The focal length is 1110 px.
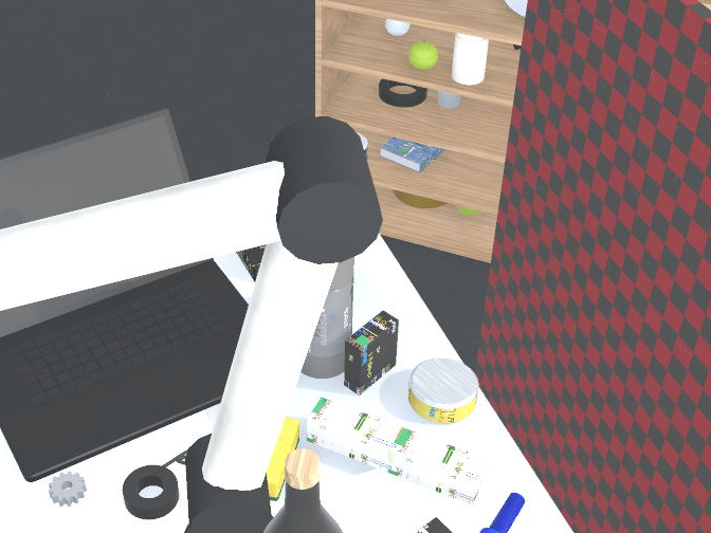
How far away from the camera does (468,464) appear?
1.27 m

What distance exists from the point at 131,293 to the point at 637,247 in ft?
2.30

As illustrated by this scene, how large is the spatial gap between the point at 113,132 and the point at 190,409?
39.6 cm

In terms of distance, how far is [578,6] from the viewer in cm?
155.9

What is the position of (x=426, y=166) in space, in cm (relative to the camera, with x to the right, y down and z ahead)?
(17.3, -24.3, 270.8)

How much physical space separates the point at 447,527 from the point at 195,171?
6.171ft

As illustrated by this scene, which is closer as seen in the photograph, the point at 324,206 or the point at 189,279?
the point at 324,206

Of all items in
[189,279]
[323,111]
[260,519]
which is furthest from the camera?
[323,111]

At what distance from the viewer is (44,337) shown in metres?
1.44

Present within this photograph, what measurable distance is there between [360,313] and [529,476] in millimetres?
333

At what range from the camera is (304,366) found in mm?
1409

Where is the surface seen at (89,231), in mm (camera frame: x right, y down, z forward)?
(-208, -28, 860)

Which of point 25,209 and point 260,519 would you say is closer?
point 260,519

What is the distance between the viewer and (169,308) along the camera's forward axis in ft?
4.88

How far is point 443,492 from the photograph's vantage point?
1.28 meters

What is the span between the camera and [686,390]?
5.031ft

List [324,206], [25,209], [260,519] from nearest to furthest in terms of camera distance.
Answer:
[324,206], [260,519], [25,209]

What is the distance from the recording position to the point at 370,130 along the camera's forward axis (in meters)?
2.58

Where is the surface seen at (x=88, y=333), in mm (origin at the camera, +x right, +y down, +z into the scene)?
(-350, 88, 1445)

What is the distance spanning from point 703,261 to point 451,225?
1.37 meters

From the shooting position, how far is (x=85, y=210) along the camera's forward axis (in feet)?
2.88

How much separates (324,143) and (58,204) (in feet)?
2.26

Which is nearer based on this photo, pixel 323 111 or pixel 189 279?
pixel 189 279
